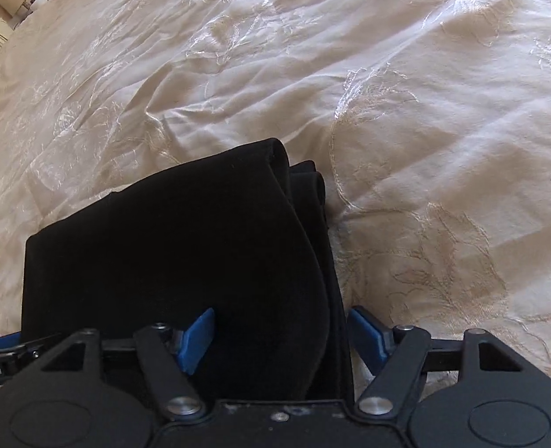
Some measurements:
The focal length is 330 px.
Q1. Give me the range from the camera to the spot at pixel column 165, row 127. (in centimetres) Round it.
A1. It's about 21 centimetres away.

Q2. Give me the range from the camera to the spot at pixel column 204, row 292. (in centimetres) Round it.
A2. It's about 14 centimetres away.

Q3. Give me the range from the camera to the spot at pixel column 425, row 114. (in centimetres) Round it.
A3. It's about 13 centimetres away.

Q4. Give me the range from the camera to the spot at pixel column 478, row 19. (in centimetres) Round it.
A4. It's about 13 centimetres away.

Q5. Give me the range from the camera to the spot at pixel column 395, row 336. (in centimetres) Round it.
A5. It's about 9 centimetres away.

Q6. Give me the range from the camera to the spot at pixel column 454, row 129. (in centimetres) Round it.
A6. It's about 13 centimetres away.

